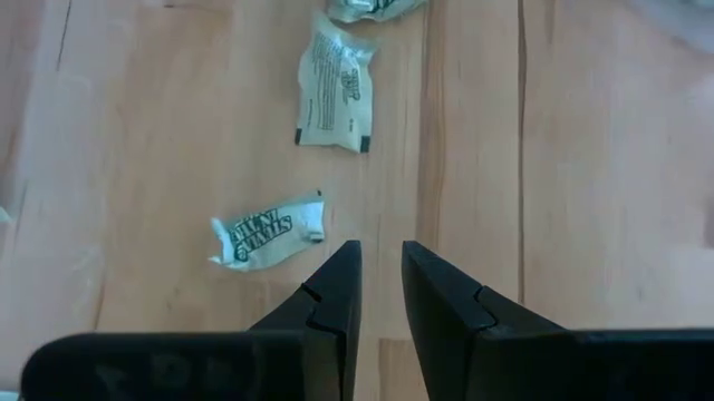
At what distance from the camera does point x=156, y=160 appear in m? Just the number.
0.159

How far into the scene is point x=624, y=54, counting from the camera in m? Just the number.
0.162

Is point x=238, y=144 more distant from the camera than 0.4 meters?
No.

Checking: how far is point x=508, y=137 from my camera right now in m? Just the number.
0.158

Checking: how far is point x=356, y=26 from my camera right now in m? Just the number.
0.165

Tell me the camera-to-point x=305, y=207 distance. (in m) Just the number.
0.151

